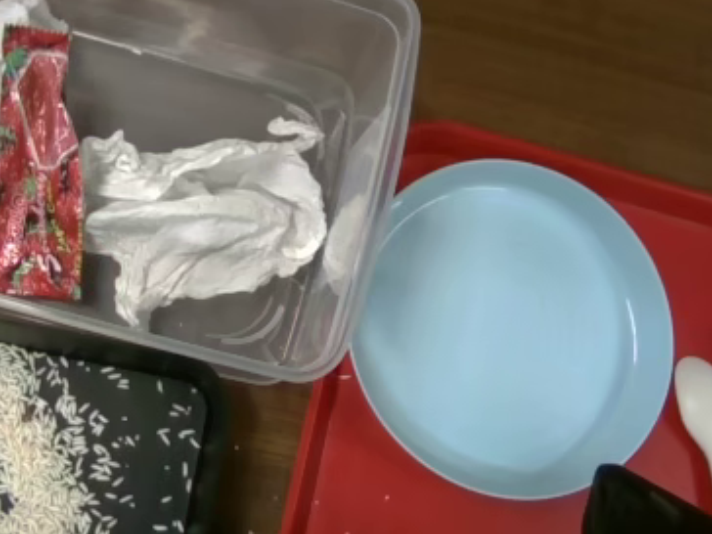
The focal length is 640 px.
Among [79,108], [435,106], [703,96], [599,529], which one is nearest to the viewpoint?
[599,529]

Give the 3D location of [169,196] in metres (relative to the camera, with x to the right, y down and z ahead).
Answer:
(-0.095, -0.036, 0.315)

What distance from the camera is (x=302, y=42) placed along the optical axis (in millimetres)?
344

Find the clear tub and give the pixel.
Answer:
[241,38]

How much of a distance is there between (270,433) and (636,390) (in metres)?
0.203

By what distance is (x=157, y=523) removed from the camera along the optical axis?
1.008 feet

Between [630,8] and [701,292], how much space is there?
19.8 centimetres

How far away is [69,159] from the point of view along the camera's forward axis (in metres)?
0.303

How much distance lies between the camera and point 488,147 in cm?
38.8

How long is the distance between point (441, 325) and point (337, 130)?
127 mm

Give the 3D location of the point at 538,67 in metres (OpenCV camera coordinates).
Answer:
(0.116, -0.129, 0.426)

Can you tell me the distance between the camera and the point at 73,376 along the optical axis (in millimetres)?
314

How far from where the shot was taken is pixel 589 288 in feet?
1.270

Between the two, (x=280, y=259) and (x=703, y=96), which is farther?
(x=703, y=96)

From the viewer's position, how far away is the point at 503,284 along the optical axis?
1.240ft

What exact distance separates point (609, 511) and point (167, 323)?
271mm

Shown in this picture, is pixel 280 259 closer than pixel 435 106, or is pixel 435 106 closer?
pixel 280 259

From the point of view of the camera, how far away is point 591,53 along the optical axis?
0.437 meters
